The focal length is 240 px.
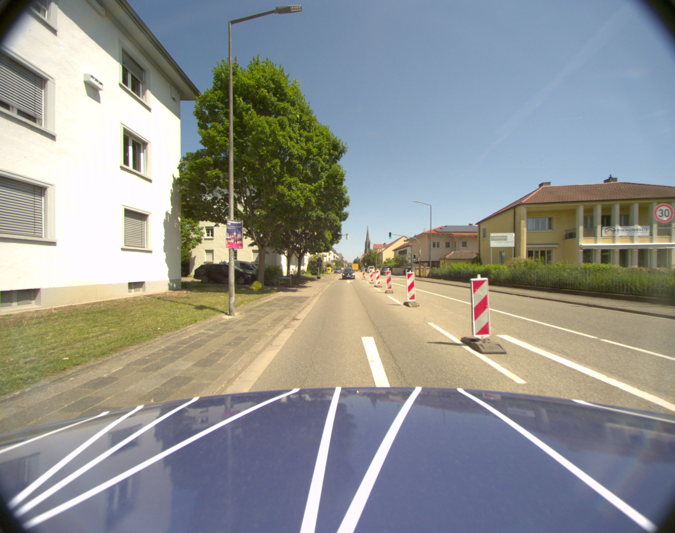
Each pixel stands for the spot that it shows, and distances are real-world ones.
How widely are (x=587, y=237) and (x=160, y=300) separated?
31718 mm

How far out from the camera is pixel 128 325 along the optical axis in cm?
571

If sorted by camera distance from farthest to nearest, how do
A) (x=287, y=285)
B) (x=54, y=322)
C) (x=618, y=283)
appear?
(x=287, y=285) → (x=618, y=283) → (x=54, y=322)

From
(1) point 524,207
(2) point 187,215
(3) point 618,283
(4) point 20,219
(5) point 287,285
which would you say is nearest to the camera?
(4) point 20,219

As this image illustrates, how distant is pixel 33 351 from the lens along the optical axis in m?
3.94

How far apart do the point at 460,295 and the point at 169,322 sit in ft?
42.0

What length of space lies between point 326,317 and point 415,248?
40.2m

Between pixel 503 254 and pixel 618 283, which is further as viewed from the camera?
pixel 503 254

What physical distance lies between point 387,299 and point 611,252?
21819 millimetres

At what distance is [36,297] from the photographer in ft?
21.0

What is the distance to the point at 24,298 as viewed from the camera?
20.5ft

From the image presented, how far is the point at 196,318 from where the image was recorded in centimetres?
670

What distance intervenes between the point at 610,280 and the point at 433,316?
879 cm

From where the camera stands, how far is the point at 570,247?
68.1 ft

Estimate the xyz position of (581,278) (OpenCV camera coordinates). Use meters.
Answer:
(11.85, 0.45, 11.56)

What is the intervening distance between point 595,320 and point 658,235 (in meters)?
24.2

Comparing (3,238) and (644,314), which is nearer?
(3,238)

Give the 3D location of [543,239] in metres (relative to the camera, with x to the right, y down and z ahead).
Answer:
(18.74, -2.69, 21.65)

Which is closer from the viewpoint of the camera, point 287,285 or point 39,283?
point 39,283

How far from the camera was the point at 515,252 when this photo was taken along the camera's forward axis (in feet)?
69.4

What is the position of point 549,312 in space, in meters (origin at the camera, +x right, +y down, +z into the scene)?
(7.03, 1.46, 7.93)

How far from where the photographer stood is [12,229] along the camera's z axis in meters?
5.98

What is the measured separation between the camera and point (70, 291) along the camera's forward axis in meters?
7.15
